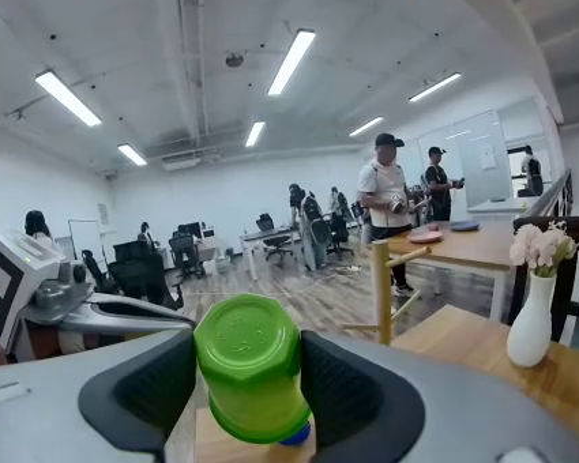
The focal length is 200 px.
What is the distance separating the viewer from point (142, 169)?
4.510m

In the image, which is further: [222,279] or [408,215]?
[222,279]

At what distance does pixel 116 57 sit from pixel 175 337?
3299mm

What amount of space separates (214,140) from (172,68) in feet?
8.714

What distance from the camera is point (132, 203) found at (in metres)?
4.469

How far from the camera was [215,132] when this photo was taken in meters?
4.456

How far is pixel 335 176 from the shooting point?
20.094 feet

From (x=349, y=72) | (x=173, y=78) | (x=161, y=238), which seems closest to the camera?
(x=173, y=78)

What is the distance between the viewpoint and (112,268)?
133.2 centimetres

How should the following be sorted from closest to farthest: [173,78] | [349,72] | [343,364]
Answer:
[343,364], [173,78], [349,72]

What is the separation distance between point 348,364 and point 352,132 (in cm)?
632.0

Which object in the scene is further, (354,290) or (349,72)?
(349,72)

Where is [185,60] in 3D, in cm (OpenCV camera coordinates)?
(-125.2, -227.8, 200.1)

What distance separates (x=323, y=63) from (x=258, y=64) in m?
1.260

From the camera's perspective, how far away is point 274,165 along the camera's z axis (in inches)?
219.87

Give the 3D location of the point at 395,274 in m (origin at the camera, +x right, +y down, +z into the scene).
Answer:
(1.140, 0.450, 2.132)

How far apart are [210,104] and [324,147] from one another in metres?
3.476

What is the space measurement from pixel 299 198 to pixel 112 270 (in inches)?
110.05

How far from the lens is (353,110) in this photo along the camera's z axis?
5.355 metres

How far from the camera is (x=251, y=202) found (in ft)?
17.831

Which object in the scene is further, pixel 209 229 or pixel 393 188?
pixel 209 229

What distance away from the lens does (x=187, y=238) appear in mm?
3913

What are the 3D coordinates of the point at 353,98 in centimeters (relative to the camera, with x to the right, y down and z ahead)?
(177.5, -340.4, 484.4)
